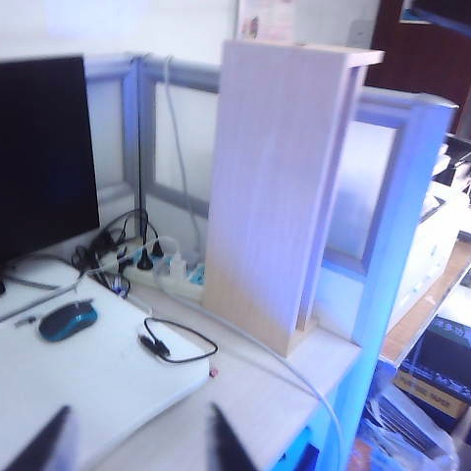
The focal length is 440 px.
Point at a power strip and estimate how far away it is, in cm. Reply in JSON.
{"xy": [184, 282], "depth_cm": 94.1}
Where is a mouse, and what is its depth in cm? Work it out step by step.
Location: (71, 318)
Edges: (40, 333), (92, 308)
Apparent span = √((92 - 40)² + (333 - 308)²) = 58 px
Real span ≈ 9.2 cm
Depth = focal length · real span / apparent span = 440 · 9.2 / 58 = 69.8 cm
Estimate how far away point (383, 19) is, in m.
1.788
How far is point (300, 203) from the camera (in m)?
0.682
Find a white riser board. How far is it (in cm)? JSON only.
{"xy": [287, 98], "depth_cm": 63.7}
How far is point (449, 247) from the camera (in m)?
1.125
